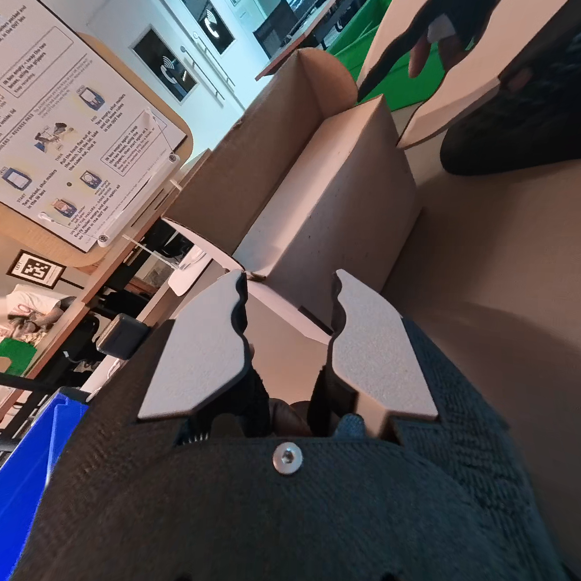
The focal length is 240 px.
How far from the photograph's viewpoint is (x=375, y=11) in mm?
414

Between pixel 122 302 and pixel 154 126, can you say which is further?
pixel 122 302

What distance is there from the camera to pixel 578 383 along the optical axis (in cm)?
11.2

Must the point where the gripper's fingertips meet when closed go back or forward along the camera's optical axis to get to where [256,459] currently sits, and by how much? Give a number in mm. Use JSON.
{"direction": "back", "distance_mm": 94}

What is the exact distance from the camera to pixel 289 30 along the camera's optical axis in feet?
8.388

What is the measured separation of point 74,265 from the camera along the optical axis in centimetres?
42.6

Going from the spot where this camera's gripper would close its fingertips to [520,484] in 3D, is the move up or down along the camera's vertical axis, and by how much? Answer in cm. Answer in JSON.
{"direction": "down", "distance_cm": 4.9}

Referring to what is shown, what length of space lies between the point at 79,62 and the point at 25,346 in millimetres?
1937

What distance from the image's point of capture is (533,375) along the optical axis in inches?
4.84

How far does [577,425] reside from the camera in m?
0.106

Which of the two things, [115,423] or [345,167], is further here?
[345,167]

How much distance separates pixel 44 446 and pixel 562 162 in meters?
0.547

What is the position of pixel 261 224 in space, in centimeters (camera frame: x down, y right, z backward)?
(-4.4, -1.9, -16.4)

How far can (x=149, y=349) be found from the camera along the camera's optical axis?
3.12 inches

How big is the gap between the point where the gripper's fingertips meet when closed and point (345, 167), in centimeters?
7.6

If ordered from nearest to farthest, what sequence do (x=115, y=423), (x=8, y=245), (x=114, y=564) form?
(x=114, y=564) → (x=115, y=423) → (x=8, y=245)

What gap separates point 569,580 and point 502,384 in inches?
2.71

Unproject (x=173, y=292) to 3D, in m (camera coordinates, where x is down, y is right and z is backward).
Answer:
(0.004, -0.265, -0.550)

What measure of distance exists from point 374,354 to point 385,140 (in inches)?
6.43

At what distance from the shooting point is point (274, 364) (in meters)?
0.237

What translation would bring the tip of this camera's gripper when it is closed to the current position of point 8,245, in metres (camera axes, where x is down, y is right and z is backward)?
(-0.400, -2.555, -2.062)

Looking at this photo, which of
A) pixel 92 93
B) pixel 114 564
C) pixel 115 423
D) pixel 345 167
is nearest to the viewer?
pixel 114 564

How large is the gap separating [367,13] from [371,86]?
0.401 m

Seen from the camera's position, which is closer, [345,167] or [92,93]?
[345,167]

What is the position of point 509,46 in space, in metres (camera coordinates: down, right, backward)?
(-0.123, 0.110, -0.123)

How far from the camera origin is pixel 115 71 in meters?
0.417

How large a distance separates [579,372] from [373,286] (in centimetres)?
11.3
